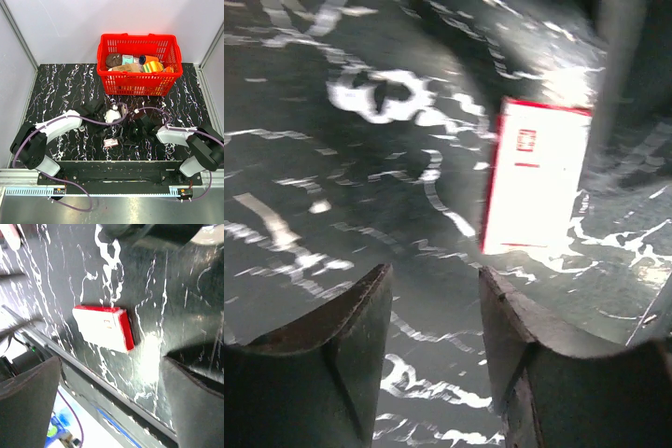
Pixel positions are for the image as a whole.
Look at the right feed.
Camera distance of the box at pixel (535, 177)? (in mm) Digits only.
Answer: 172
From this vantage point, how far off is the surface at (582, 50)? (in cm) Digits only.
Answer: 16.2
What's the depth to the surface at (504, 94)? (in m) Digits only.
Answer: 0.170
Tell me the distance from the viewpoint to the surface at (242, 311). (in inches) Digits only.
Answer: 7.9
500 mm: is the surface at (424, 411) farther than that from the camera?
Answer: no
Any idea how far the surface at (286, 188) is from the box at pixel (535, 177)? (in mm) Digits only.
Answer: 122
